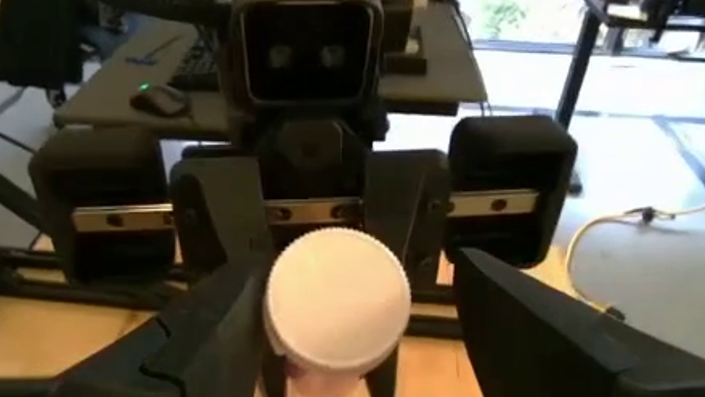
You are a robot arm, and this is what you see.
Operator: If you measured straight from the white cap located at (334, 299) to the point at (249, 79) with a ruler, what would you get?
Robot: about 98 mm
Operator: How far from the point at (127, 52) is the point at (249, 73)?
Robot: about 1129 mm
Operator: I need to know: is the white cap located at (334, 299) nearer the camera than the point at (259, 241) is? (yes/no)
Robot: yes
